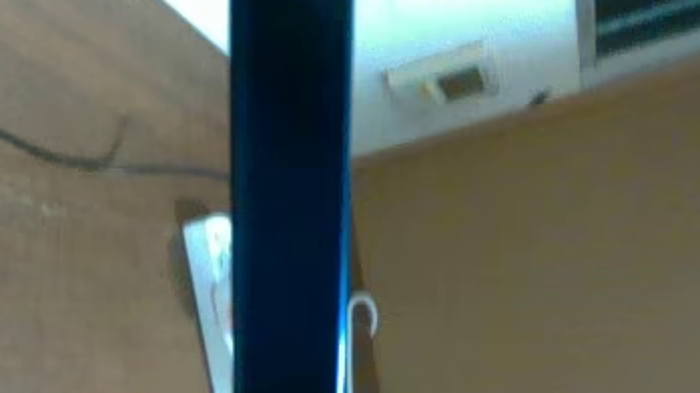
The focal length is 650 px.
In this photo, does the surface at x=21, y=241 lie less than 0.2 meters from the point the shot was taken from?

no

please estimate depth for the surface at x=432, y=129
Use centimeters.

99 centimeters

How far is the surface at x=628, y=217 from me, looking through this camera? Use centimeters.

92 centimeters

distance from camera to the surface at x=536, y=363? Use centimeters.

91 centimeters

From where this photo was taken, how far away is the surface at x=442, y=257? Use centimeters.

97 centimeters

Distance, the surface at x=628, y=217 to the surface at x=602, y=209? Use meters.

0.03 meters

